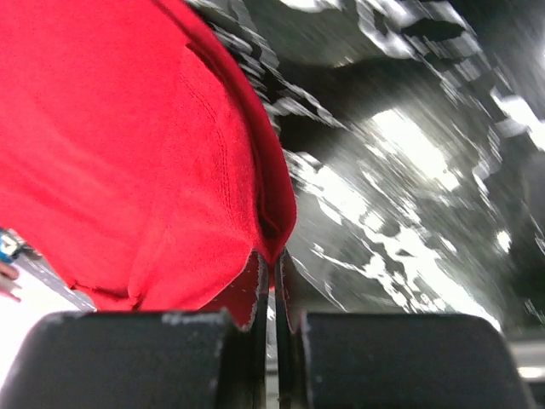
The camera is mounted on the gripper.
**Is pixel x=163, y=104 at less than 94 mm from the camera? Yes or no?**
no

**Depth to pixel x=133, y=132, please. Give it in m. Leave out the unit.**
0.224

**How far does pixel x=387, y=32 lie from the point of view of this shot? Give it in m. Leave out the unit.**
0.135

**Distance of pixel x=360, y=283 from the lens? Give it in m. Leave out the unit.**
0.253

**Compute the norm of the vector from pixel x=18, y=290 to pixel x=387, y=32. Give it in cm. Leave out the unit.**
90.0

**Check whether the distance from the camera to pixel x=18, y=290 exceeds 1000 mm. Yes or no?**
no

